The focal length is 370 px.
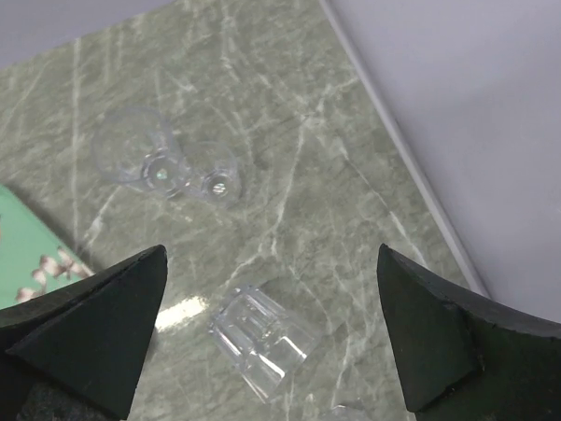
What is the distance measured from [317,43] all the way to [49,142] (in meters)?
0.372

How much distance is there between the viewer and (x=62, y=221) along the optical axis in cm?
44.5

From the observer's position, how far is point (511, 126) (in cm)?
28.6

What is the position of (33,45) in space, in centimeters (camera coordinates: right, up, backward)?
(-33.7, 22.5, -49.7)

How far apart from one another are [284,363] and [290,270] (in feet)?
0.323

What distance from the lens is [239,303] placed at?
404 millimetres

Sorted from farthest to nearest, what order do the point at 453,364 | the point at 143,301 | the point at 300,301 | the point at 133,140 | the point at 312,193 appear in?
the point at 133,140, the point at 312,193, the point at 300,301, the point at 143,301, the point at 453,364

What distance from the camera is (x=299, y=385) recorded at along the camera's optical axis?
0.382 meters

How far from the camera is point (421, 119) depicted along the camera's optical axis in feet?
1.352

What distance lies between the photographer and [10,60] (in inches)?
19.81

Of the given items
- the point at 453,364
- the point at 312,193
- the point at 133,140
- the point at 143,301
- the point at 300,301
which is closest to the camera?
the point at 453,364

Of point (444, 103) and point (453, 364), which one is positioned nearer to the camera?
point (453, 364)

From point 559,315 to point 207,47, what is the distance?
1.623ft

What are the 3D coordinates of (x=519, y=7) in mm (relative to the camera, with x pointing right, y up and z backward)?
(155, 132, -235)

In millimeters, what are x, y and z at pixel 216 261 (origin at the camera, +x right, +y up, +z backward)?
(-74, -59, -420)

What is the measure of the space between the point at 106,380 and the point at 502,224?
357 mm

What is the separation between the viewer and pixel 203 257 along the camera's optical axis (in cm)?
42.3

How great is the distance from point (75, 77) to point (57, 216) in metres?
0.192

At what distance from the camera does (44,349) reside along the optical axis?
0.245 ft

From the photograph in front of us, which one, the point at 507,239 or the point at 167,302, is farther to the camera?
the point at 167,302

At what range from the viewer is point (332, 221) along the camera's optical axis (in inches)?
16.62

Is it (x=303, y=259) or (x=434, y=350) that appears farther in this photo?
(x=303, y=259)

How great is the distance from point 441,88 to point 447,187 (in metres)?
0.110
